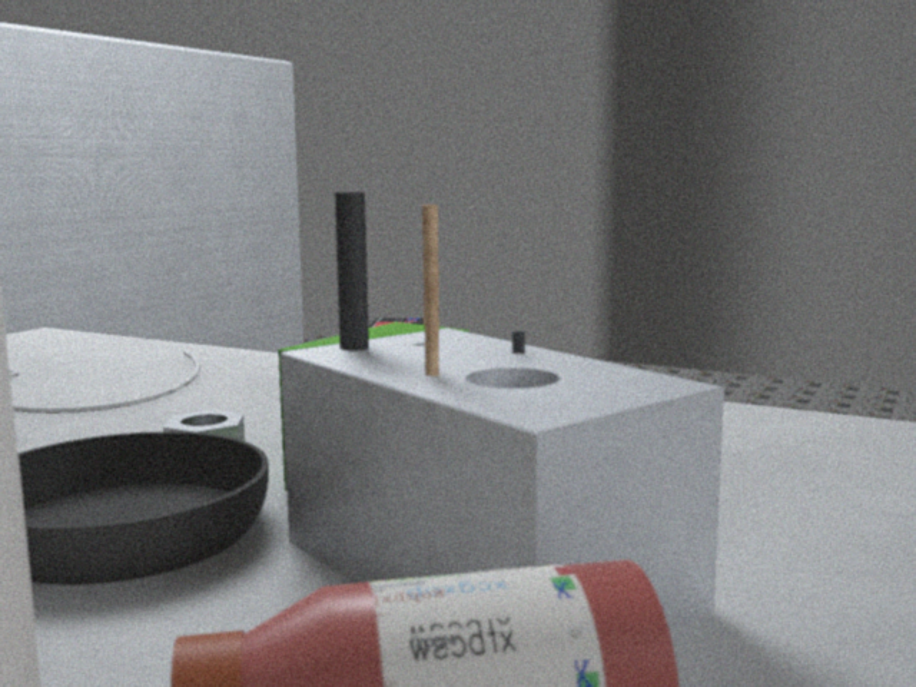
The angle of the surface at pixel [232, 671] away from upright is 57 degrees.
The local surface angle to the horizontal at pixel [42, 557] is 78 degrees.
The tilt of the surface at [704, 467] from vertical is 0 degrees.
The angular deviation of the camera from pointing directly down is 79 degrees.
